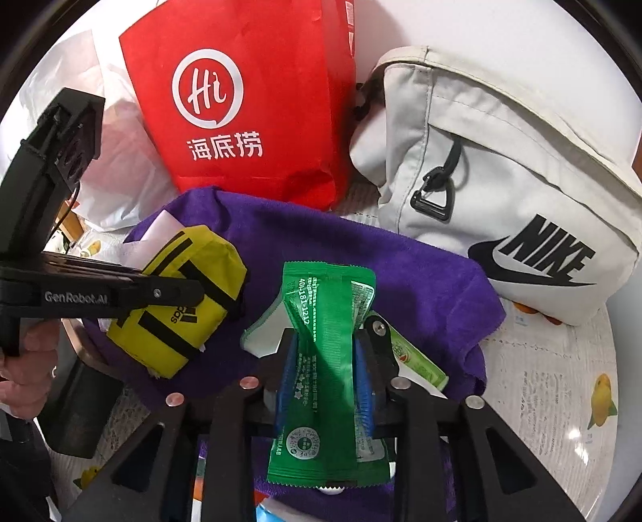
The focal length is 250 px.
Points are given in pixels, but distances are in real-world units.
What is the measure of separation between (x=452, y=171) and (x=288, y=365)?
16.1 cm

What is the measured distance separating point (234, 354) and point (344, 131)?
0.220 m

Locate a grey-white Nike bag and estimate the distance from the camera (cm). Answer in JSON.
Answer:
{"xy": [501, 192], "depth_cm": 13.2}

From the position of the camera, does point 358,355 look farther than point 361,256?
No

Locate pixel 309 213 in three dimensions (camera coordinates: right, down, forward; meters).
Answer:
(-0.016, -0.054, 0.220)

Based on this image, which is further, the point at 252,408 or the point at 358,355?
the point at 358,355

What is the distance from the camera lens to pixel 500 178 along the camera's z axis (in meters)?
0.128

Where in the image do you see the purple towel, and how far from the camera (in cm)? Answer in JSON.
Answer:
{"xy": [401, 273], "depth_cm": 19.8}

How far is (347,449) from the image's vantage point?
0.081 metres

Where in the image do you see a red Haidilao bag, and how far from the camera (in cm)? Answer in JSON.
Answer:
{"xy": [240, 100], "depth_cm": 16.6}

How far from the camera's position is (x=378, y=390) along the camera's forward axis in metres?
0.072

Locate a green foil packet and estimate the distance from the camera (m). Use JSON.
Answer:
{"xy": [325, 361], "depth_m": 0.105}

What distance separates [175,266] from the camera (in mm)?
144

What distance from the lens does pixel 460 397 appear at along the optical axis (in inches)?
4.86

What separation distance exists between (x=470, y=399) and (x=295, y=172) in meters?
0.222

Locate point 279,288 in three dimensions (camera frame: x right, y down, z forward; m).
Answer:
(-0.041, 0.014, 0.210)

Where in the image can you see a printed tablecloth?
(562,381)

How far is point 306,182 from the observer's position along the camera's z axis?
0.748 ft

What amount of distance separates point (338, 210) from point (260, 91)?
156 millimetres

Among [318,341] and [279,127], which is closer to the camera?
[318,341]

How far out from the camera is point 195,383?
160 millimetres

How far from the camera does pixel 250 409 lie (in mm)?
66
